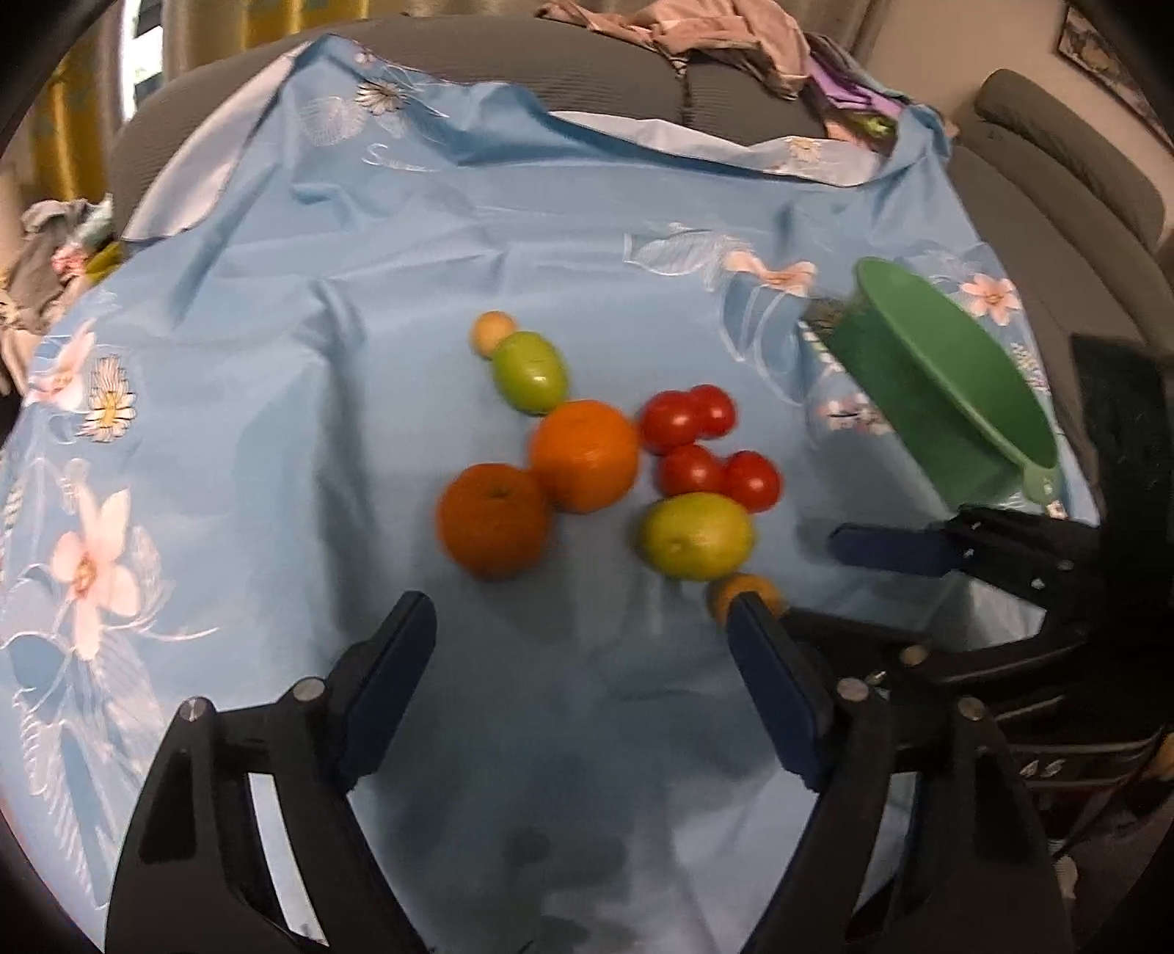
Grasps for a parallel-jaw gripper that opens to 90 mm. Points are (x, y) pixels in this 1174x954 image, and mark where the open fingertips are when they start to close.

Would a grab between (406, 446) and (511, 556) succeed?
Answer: No

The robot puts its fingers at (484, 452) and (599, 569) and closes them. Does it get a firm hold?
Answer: Yes

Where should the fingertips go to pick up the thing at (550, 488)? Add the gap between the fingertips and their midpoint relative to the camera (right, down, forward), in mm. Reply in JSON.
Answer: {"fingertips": [[495, 457], [586, 552]], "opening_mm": 57, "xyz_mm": [-20, 9, 179]}

